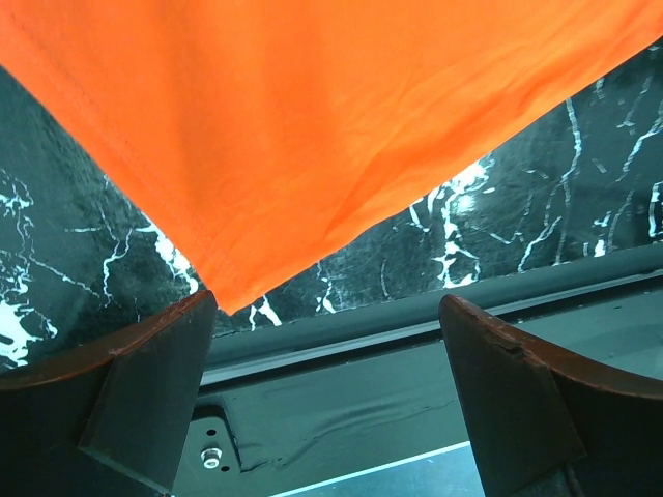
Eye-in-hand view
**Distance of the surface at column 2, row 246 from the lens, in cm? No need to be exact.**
19 cm

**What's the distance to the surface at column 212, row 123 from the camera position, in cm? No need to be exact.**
18 cm

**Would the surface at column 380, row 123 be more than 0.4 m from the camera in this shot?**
no

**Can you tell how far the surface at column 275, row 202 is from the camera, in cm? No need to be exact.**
20 cm

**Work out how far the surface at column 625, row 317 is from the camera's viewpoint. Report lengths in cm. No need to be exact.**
31 cm

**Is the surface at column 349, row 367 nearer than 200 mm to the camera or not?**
no

